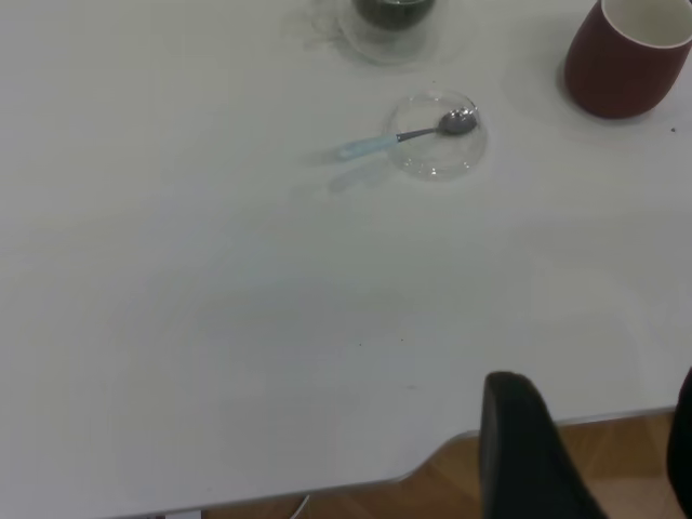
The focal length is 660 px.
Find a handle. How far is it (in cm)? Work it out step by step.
Position in the image: (359, 148)
Opposite edges: (339, 154), (396, 139)
Apparent size = sqrt((396 - 339)^2 + (154 - 139)^2) = 59 px
True size ≈ 5.1 cm
Depth = focal length * true size / apparent size = 660 * 5.1 / 59 = 57.1 cm
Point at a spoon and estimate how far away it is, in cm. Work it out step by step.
Position in the image: (457, 123)
Opposite edges: (341, 159), (475, 117)
Apparent size = sqrt((475 - 341)^2 + (159 - 117)^2) = 140 px
True size ≈ 12.4 cm
Depth = focal length * true size / apparent size = 660 * 12.4 / 140 = 58.5 cm
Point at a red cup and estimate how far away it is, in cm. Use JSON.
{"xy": [630, 45], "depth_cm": 51.0}
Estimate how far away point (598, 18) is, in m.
0.53
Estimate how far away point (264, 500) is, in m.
0.44
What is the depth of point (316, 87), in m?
0.59
